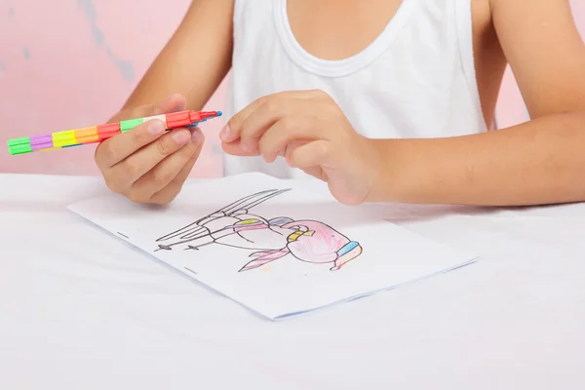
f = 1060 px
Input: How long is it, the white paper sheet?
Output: approx. 289mm
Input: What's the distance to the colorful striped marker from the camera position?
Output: approx. 811mm
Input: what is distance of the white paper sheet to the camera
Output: approx. 756mm
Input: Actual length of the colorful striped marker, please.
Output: approx. 160mm
